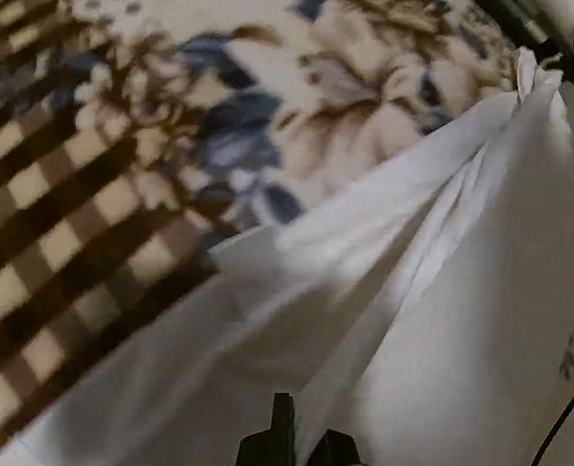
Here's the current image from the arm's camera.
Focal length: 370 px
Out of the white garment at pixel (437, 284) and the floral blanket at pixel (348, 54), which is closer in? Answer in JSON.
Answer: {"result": "white garment"}
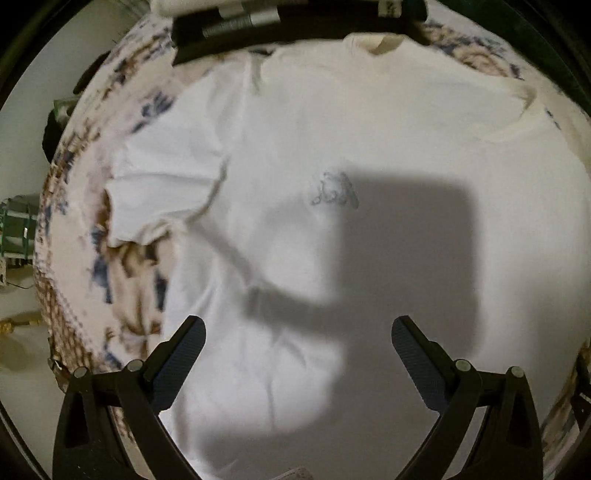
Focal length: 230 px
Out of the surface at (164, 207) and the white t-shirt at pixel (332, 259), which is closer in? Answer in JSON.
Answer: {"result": "white t-shirt at pixel (332, 259)"}
